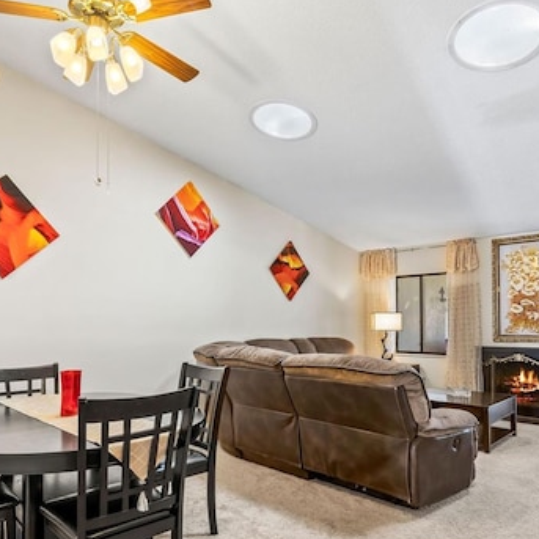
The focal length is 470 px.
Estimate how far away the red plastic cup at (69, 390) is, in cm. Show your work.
Opposite edges: (70, 368), (70, 416)
Physical size ≈ 23.8 cm
Apparent size = 416 − 368 = 48 px
Distance = focal length × physical size ÷ apparent size = 470 × 23.8 ÷ 48 = 233.0 cm
